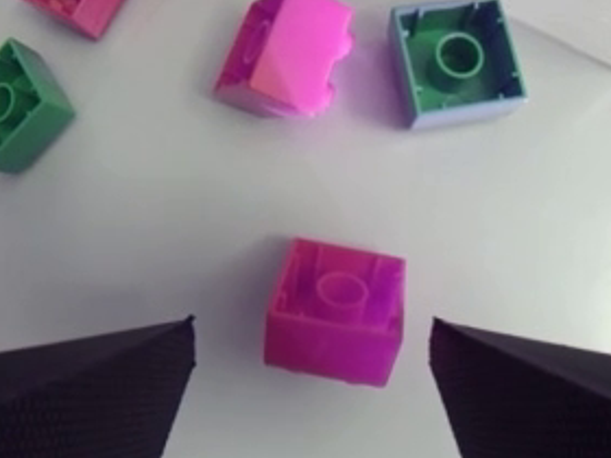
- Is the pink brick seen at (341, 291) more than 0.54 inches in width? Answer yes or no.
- yes
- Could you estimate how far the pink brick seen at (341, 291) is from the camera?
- 0.120 metres
